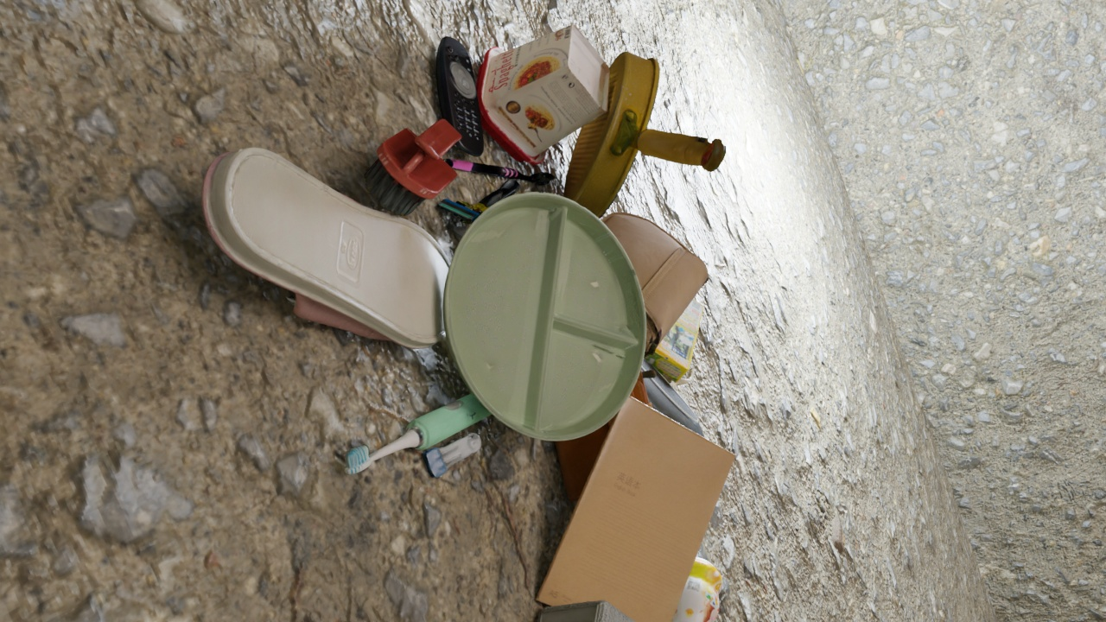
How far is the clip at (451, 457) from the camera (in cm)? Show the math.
Edge pixels: (425, 466), (481, 444)
Physical size across the line of sight ≈ 5.1 cm
Size in pixels = sqrt((481 - 425)^2 + (466 - 444)^2) = 60 px
Focal length ≈ 790 px
Depth = focal length * physical size / size in pixels = 790 * 5.1 / 60 = 67.1 cm
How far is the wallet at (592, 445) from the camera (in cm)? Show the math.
Edge pixels: (643, 372), (562, 479)
Physical size across the line of sight ≈ 13.9 cm
Size in pixels = sqrt((643 - 562)^2 + (479 - 372)^2) = 134 px
Depth = focal length * physical size / size in pixels = 790 * 13.9 / 134 = 81.9 cm
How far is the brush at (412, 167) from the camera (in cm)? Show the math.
Edge pixels: (368, 193), (460, 134)
Physical size across the line of sight ≈ 9.2 cm
Size in pixels = sqrt((460 - 368)^2 + (193 - 134)^2) = 109 px
Depth = focal length * physical size / size in pixels = 790 * 9.2 / 109 = 66.7 cm
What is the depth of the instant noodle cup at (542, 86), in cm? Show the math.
Edge pixels: (484, 129), (592, 46)
Physical size across the line of sight ≈ 15.1 cm
Size in pixels = sqrt((592 - 484)^2 + (129 - 46)^2) = 136 px
Depth = focal length * physical size / size in pixels = 790 * 15.1 / 136 = 87.7 cm
